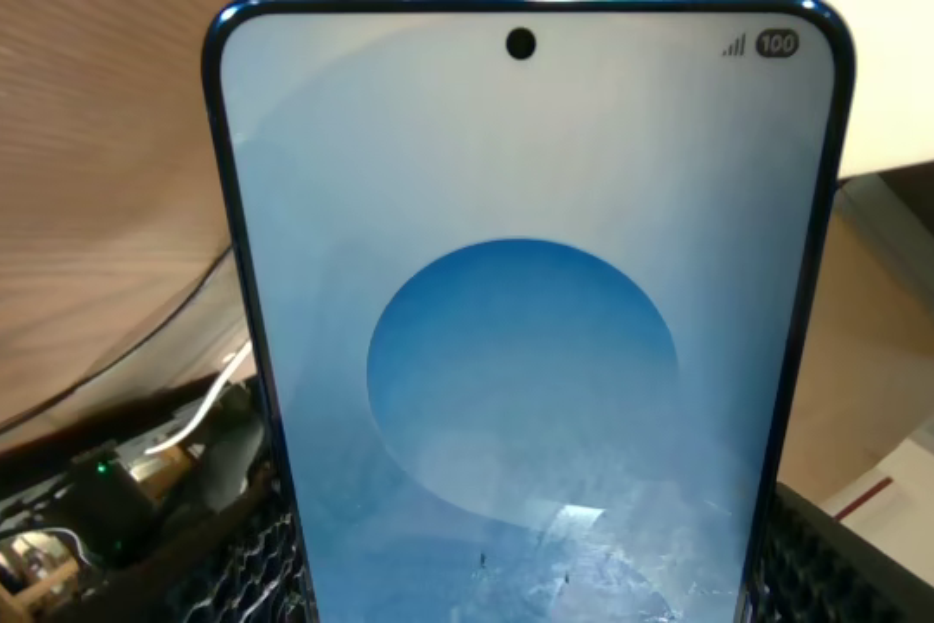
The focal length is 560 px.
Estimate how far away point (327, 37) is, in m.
0.06
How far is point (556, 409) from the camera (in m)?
0.08
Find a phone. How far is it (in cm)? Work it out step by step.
Pixel: (530, 175)
Endpoints: (248, 312), (806, 312)
Apparent span = 806 - 248 = 558 px
True span ≈ 7.2 cm
Distance from the camera = focal length * true span / apparent span = 560 * 7.2 / 558 = 7.2 cm
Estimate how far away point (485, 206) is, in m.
0.07
